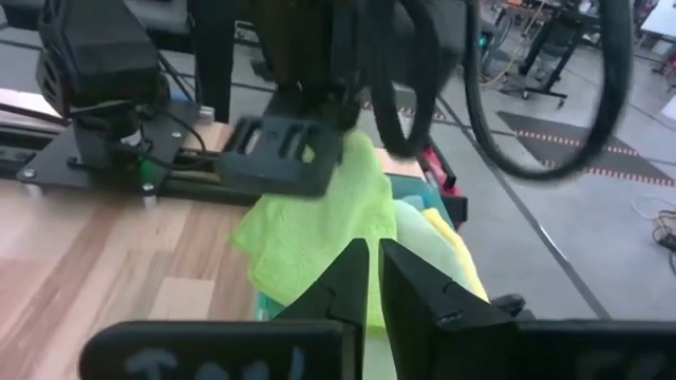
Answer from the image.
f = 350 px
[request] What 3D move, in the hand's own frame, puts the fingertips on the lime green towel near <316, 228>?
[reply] Left: 0.030 m; down: 0.070 m; forward: 0.157 m
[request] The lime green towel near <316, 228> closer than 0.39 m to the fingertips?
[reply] Yes
